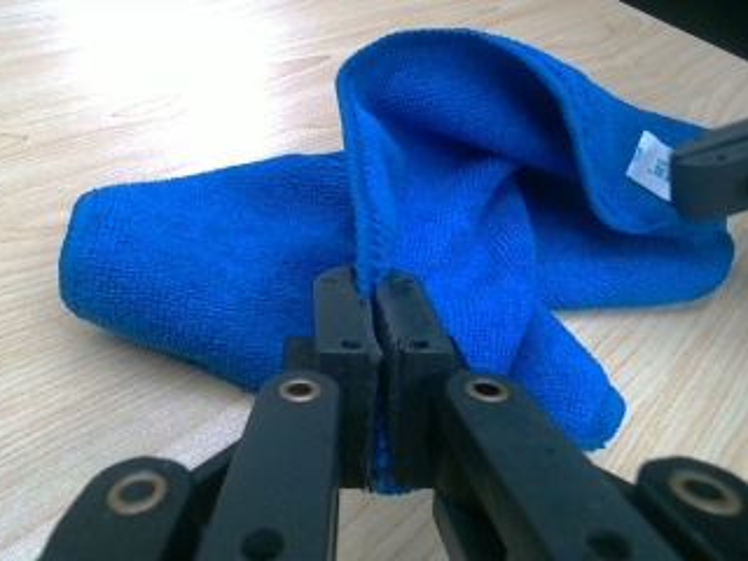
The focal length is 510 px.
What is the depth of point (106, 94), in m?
0.24
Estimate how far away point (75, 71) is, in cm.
25.0
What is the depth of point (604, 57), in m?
0.36
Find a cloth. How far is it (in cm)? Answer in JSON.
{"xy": [225, 267], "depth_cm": 15.7}
